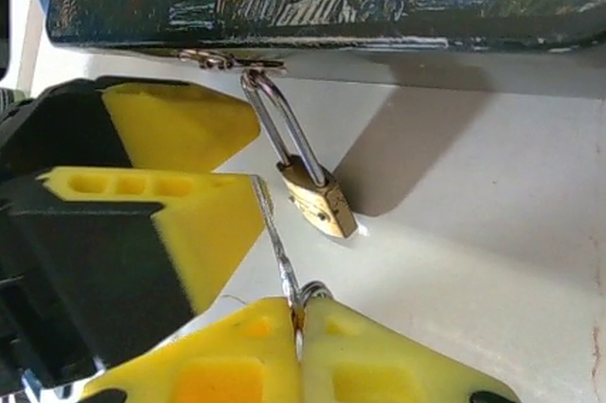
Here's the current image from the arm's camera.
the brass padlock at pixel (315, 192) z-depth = 19.9 centimetres
